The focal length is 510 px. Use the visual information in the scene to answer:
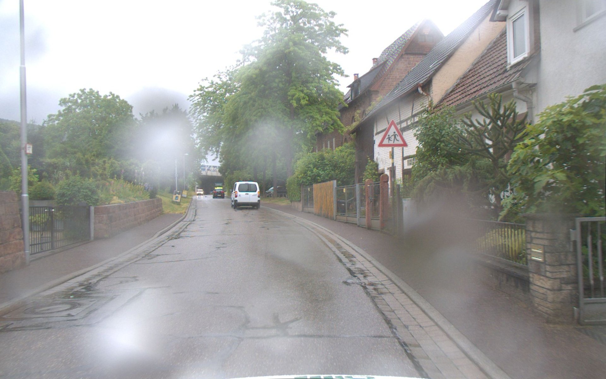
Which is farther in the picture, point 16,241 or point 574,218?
point 16,241

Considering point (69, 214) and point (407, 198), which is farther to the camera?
point (69, 214)

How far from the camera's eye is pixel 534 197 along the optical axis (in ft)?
20.5

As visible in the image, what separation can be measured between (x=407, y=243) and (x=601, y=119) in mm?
6012

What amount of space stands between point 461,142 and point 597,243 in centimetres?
469

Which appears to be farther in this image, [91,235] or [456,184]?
[91,235]

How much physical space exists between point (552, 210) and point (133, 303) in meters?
5.41

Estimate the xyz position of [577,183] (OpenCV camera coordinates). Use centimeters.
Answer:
(317, -3, 600)

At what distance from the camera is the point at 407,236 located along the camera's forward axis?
37.6 ft

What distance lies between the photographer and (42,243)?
12.0 m

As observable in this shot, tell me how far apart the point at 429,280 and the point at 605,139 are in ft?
10.2

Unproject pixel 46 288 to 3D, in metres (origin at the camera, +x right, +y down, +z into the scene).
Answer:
(-4.14, 1.54, 8.06)

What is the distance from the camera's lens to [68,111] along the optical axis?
227 ft

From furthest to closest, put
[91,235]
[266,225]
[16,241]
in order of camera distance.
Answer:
1. [266,225]
2. [91,235]
3. [16,241]

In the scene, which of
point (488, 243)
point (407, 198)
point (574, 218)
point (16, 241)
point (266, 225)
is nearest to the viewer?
point (574, 218)

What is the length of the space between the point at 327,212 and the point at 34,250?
13760mm

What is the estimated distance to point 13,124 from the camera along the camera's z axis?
27.2 m

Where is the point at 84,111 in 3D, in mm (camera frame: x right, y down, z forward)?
(-30450, -9748, 69513)

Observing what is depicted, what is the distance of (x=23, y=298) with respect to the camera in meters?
7.45

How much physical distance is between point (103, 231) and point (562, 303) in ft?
43.7

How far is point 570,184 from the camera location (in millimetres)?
6137

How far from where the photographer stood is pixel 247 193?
3400cm

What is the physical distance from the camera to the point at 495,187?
9.07m
